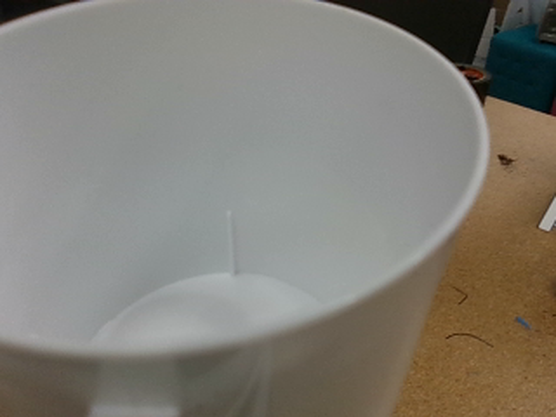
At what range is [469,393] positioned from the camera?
423 mm

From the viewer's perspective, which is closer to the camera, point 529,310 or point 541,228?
point 529,310

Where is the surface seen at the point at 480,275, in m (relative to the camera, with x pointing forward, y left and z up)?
(0.538, -0.195, -0.068)

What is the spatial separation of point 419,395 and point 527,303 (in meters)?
0.16

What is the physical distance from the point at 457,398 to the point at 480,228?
0.24m

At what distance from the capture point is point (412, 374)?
0.44 meters

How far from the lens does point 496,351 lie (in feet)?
1.50

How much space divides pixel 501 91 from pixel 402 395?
232.6 cm

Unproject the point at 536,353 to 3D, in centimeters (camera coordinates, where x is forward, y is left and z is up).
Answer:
(45.7, -21.2, -12.4)

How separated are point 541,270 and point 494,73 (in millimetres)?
2149

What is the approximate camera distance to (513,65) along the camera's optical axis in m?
2.37

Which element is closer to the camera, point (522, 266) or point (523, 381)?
point (523, 381)

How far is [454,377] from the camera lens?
1.427 ft

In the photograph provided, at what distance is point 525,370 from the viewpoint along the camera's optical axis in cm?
44.2

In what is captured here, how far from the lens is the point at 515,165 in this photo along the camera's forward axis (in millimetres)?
723

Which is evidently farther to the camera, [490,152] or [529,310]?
[490,152]

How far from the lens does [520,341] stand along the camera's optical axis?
468mm

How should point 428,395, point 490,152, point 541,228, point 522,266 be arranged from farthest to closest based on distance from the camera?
1. point 490,152
2. point 541,228
3. point 522,266
4. point 428,395

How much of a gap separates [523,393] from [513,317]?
0.09 metres

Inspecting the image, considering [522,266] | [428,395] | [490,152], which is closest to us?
[428,395]

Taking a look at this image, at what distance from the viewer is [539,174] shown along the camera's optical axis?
27.69 inches

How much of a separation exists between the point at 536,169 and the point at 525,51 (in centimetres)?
184.6

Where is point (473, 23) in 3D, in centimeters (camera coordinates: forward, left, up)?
(105.4, -36.7, 36.3)
